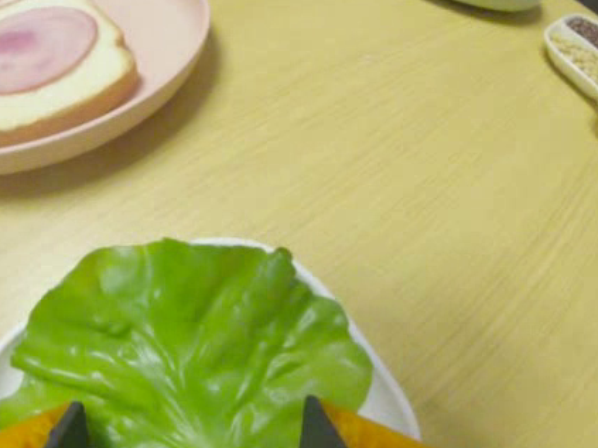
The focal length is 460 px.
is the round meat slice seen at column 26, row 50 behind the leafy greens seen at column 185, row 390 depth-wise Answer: yes
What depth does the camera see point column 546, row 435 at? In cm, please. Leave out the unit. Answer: 17.1
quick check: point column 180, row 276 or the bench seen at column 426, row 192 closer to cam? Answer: point column 180, row 276
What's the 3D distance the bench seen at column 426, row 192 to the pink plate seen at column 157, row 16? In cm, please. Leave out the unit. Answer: 19.3
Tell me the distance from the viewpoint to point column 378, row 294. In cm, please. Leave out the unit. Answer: 19.3
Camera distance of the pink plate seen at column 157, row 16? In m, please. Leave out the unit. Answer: 0.244
